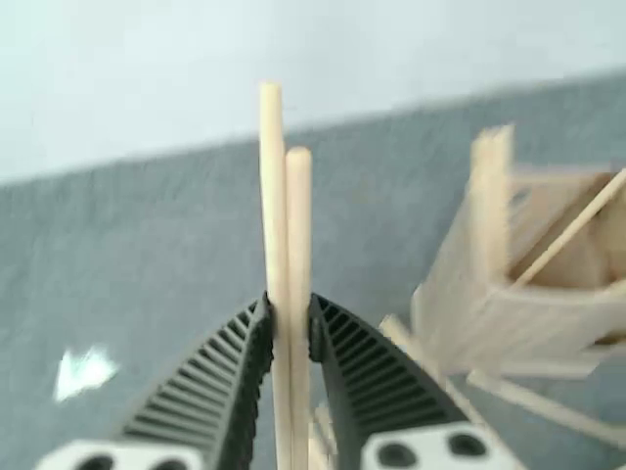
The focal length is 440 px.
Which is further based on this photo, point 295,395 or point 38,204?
point 38,204

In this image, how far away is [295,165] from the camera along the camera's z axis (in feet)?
0.35

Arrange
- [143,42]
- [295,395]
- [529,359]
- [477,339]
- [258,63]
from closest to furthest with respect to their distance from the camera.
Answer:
[295,395]
[477,339]
[529,359]
[143,42]
[258,63]

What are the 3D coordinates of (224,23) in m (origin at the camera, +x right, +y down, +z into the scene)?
(-0.072, -0.176, 0.368)

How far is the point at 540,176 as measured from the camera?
251 mm

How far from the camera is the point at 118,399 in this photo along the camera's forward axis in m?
0.35

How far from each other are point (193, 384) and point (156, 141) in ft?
1.35

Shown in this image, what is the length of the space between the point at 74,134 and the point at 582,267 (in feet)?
1.44

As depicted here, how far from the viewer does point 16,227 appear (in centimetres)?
42.8

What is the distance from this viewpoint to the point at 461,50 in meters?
0.44

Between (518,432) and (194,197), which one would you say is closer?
(518,432)

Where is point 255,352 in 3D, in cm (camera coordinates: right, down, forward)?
(-1.3, 2.8, 10.7)

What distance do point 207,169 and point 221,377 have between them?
15.26 inches

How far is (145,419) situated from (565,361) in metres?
0.34

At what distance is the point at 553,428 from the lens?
0.33 metres

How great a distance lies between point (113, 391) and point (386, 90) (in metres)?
0.38

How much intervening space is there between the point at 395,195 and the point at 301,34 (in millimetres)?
172

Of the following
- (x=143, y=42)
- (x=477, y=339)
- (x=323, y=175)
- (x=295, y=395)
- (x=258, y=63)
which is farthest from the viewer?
(x=323, y=175)

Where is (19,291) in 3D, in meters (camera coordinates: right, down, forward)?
(-0.260, 0.049, 0.394)

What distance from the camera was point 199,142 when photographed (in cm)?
47.2

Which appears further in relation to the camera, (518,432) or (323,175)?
(323,175)

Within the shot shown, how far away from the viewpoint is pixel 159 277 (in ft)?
1.31

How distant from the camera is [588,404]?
13.42 inches
